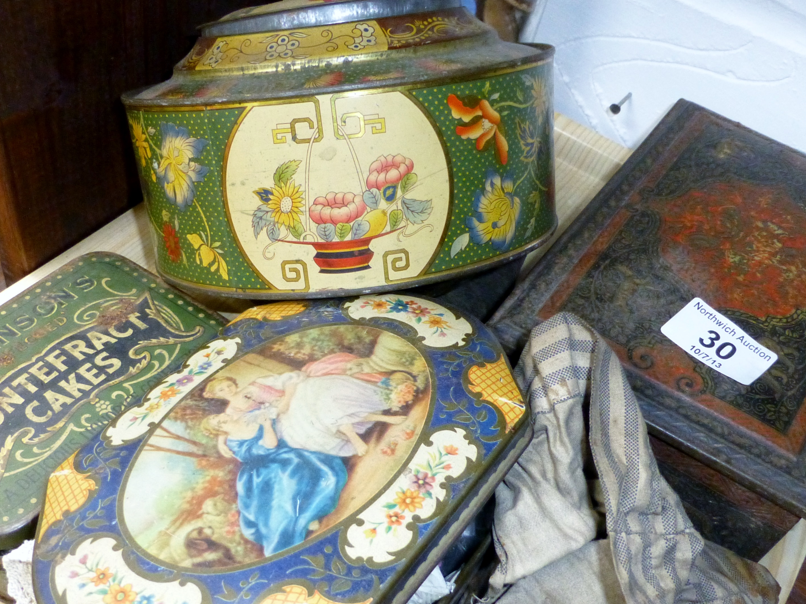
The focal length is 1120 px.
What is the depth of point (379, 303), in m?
0.484
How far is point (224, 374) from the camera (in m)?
0.457
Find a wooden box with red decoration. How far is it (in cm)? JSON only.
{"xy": [736, 314], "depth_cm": 51.8}
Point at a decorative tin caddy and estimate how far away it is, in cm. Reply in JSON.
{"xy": [274, 523], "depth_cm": 40.0}
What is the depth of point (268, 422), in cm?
43.2
